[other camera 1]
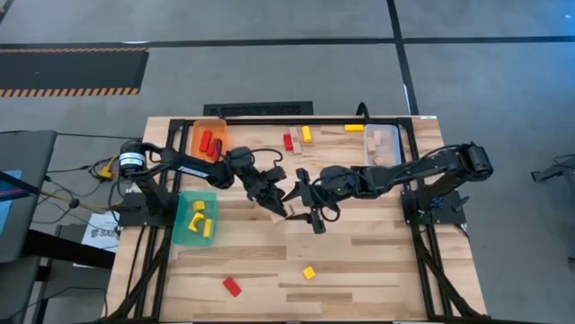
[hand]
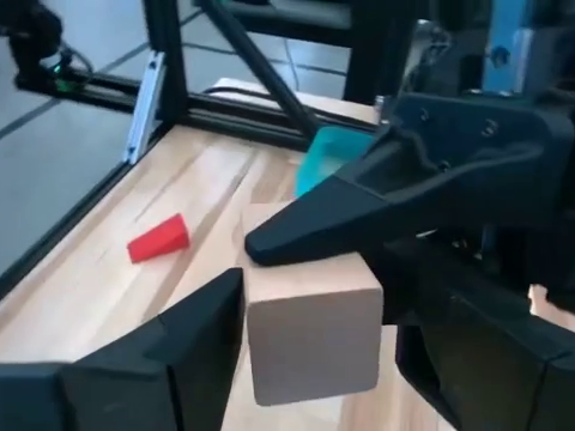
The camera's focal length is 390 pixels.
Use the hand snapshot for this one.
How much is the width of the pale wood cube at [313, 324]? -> roughly 3.2 centimetres
